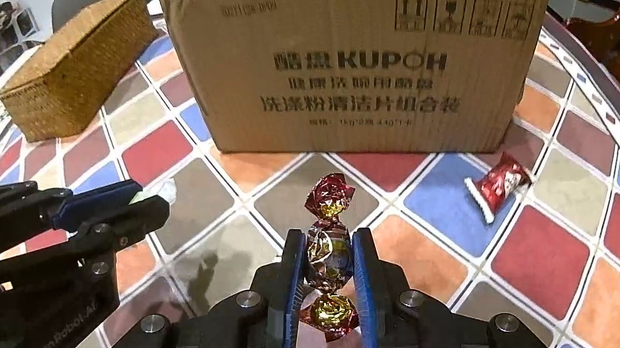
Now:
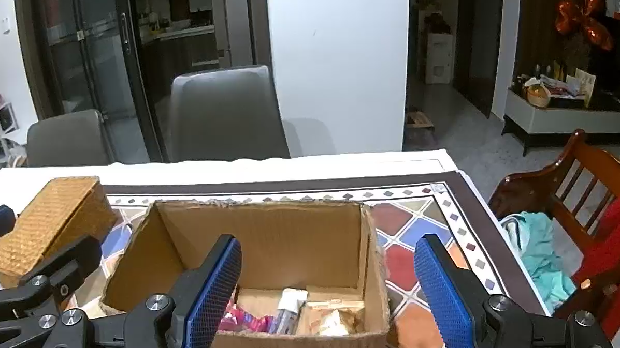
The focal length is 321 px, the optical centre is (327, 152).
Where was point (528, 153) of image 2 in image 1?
hidden
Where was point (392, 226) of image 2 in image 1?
hidden
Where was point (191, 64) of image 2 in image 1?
out of view
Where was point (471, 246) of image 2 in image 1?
[554, 47]
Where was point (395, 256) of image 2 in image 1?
hidden
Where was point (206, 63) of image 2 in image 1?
out of view
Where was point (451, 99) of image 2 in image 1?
out of view
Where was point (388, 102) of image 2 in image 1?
out of view
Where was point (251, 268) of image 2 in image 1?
hidden
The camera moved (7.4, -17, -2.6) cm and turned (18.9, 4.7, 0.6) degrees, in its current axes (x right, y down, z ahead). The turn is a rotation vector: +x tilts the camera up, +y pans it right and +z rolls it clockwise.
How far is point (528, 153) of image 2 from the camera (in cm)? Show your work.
Same point in image 1: hidden, so can't triangulate
Estimated depth ≈ 206.2 cm
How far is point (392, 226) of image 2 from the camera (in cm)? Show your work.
Same point in image 1: hidden, so can't triangulate
Estimated depth ≈ 49.1 cm
